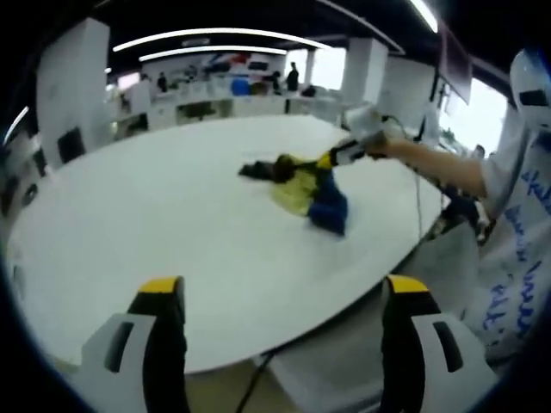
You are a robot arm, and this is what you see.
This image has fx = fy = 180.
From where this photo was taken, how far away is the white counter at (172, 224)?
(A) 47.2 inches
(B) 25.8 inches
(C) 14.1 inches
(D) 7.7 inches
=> C
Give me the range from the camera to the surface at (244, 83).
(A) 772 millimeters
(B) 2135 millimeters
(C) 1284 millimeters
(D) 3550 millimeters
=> B
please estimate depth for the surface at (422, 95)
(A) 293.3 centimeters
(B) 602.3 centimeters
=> A
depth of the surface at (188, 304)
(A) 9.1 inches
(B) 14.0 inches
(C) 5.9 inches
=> A
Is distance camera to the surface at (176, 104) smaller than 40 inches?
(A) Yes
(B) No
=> B
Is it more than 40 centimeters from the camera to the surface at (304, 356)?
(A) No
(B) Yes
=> A
